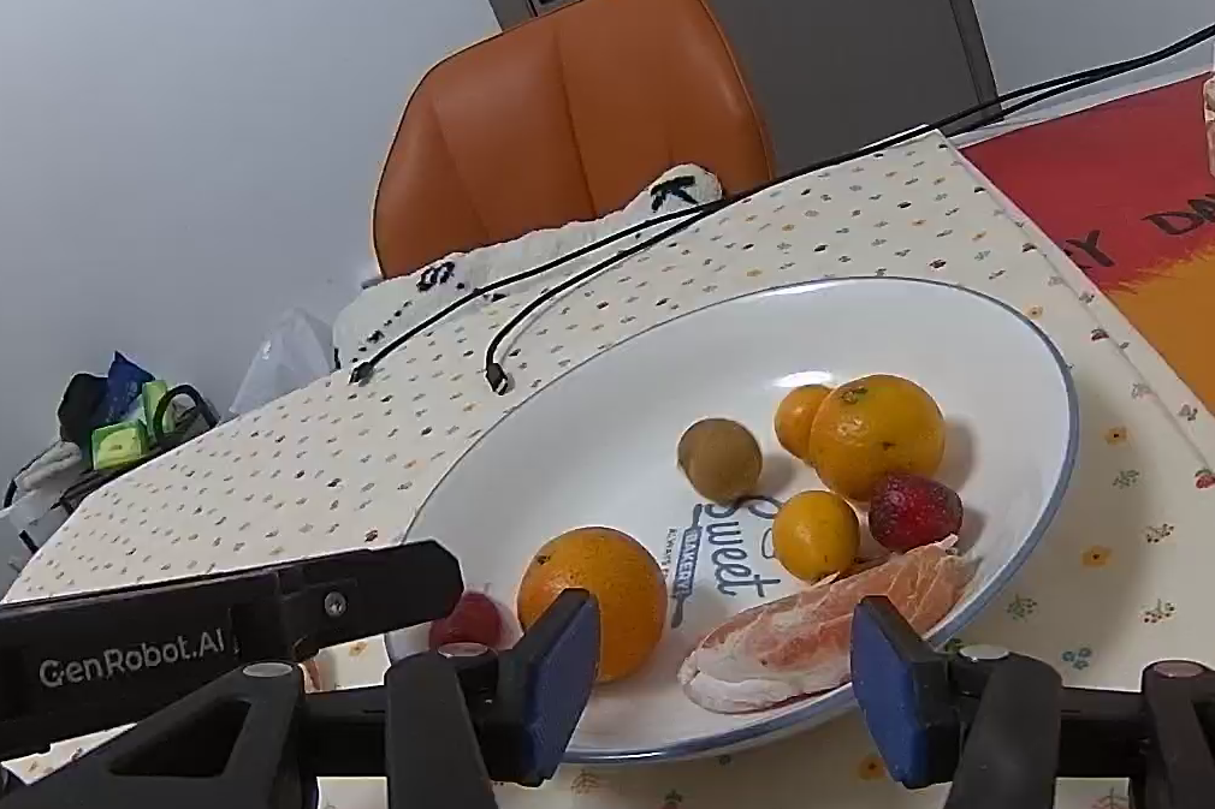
Question: Measuring horizontal pixel position from the image's left edge, is the kiwi nearer to that edge than the red fruit at <912, 512>?
Answer: yes

Question: Is more or less of the red fruit at <912, 512> found on the photo's left half than on its right half?
Answer: less

